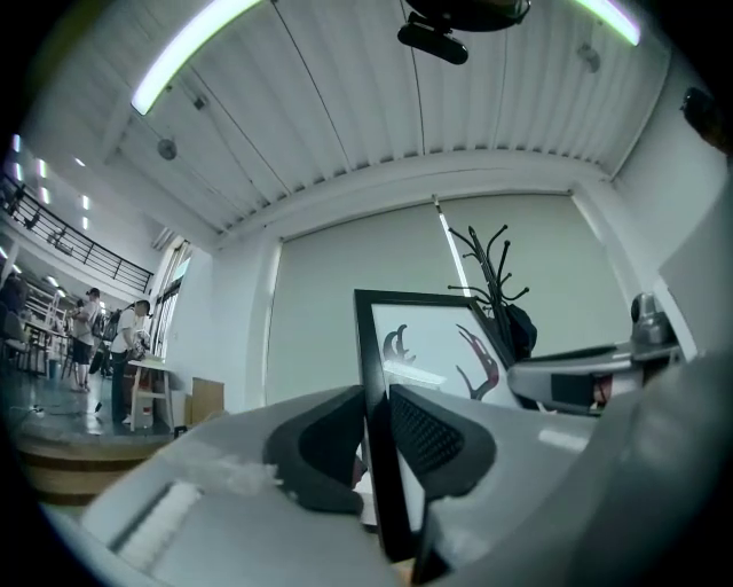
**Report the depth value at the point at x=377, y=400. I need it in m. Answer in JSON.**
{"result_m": 0.11}

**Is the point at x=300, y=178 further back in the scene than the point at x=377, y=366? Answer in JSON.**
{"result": true}

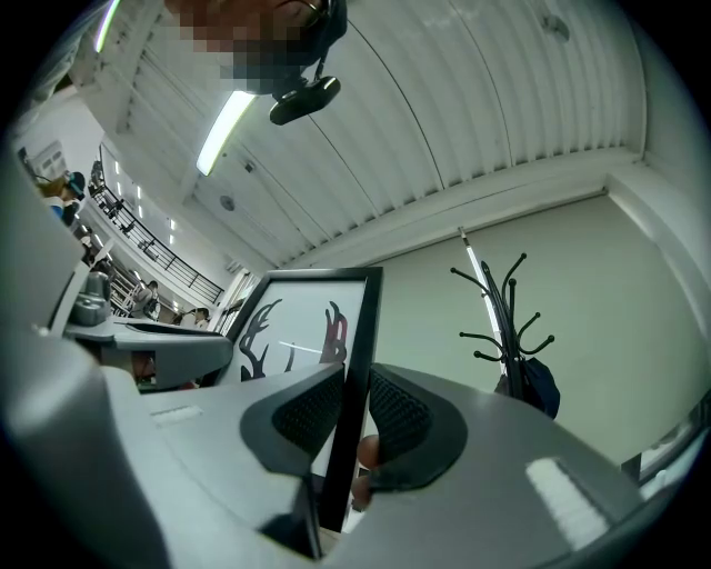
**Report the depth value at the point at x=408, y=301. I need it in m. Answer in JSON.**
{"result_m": 1.39}

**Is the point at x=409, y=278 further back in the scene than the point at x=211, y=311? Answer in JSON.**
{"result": false}

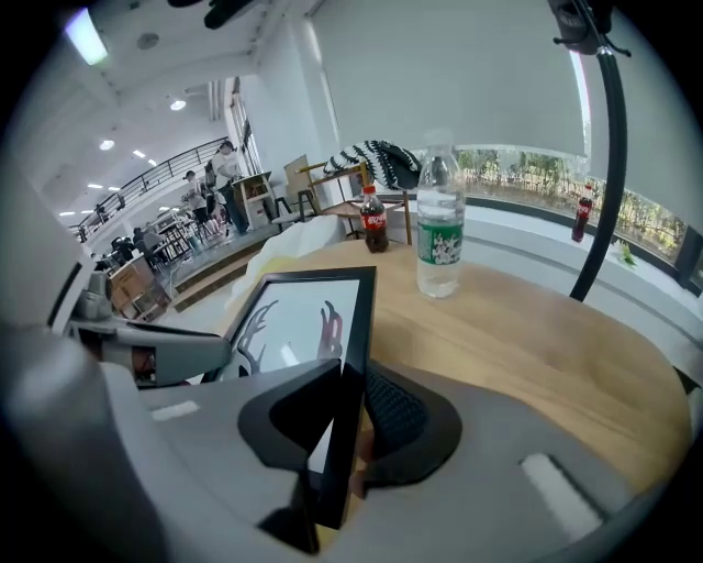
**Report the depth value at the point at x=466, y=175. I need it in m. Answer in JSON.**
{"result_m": 0.87}

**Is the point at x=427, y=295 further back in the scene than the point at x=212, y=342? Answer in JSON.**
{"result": true}

